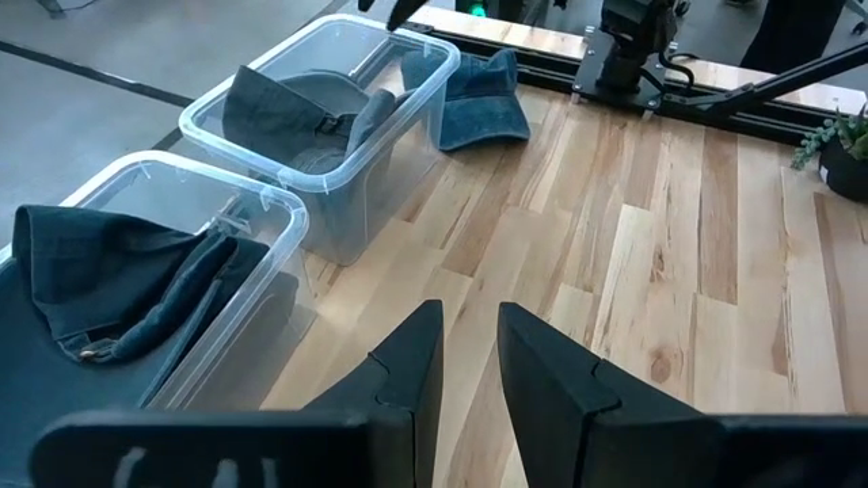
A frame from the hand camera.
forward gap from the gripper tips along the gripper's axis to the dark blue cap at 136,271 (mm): 232
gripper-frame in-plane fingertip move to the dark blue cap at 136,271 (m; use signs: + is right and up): -0.259, -0.086
